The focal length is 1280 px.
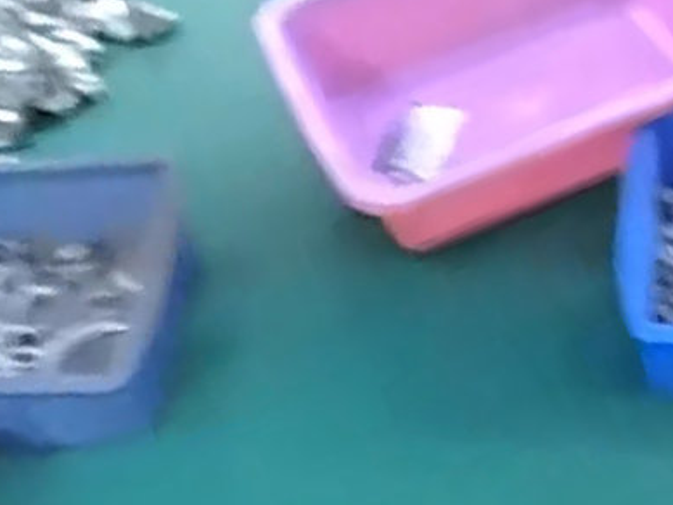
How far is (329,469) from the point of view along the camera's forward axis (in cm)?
85.2

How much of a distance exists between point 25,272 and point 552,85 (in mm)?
362

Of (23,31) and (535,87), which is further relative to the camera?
(23,31)

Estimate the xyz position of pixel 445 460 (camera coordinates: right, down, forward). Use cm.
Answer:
(7.1, 13.5, 83.5)

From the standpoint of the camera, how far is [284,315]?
0.887m

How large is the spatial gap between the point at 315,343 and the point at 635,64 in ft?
0.965

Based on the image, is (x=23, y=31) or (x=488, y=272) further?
(x=23, y=31)

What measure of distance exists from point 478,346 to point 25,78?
37.1 cm

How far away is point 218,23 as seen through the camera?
0.995 meters

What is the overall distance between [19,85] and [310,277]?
9.68 inches

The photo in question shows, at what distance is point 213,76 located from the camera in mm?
968

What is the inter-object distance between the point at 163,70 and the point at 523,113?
0.934 feet

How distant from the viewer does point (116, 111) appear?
0.957 m

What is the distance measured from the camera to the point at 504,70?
851 millimetres

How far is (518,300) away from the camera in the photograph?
0.847m

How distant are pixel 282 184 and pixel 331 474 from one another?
8.38 inches

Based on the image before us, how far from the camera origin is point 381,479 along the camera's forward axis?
847 millimetres

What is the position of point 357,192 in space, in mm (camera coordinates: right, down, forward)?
(12, -35, 757)

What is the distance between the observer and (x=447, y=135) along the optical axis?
86.1 centimetres

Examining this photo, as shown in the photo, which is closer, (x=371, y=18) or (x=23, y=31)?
(x=371, y=18)

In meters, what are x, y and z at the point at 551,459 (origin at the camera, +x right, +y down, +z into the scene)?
(0.134, 0.129, 0.797)
